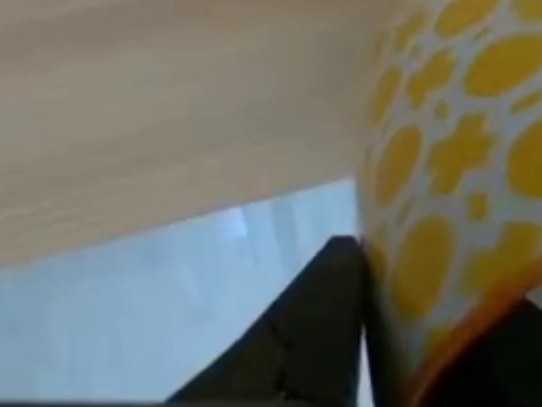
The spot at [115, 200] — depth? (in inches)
7.7 in
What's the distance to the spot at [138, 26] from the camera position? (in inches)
6.8 in
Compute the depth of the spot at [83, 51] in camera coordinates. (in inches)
6.8 in
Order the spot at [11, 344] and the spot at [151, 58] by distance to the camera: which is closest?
the spot at [151, 58]
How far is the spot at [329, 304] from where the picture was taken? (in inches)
3.1 in
